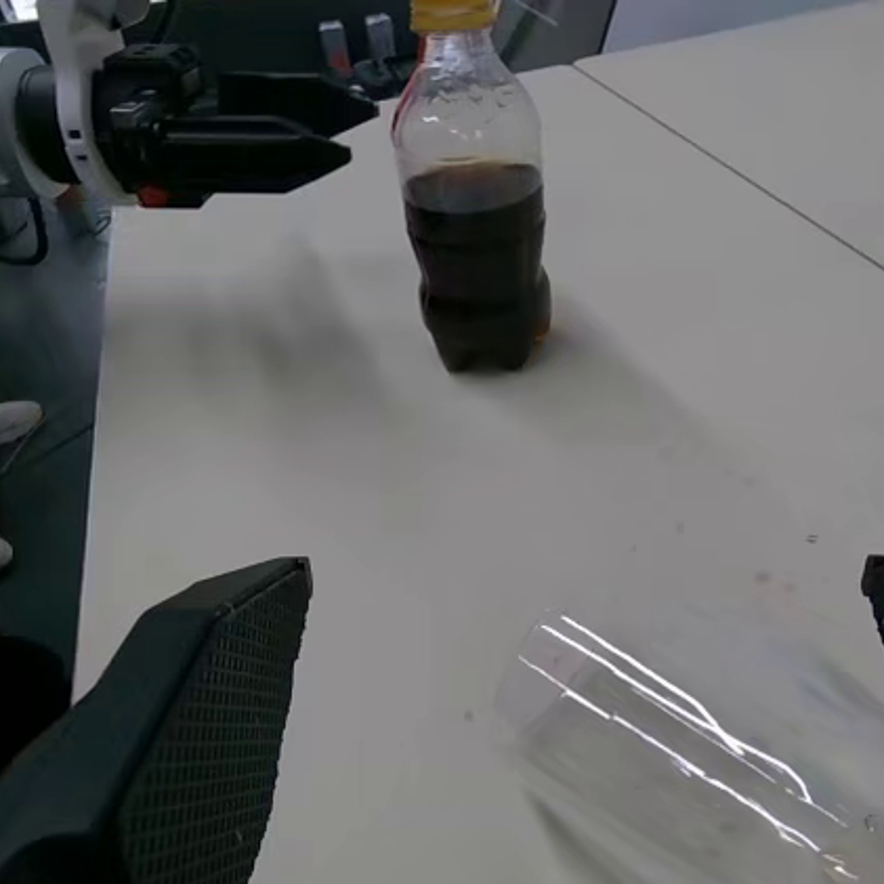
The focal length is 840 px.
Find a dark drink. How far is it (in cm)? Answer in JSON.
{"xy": [475, 215], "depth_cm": 32.6}
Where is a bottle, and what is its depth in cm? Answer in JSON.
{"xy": [465, 124], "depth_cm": 31.0}
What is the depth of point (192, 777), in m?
0.07
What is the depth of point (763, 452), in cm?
30.8
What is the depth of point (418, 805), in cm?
22.0
